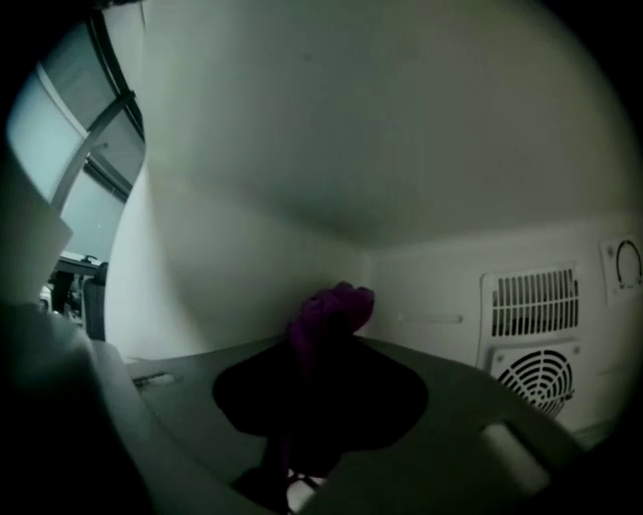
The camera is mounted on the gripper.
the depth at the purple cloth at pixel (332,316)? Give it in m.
0.087 meters
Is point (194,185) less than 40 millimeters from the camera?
No
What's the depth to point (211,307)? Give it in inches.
2.8 inches
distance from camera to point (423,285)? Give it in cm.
12.2 centimeters
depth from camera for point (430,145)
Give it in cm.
4.3 centimeters
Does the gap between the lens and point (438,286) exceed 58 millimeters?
Yes
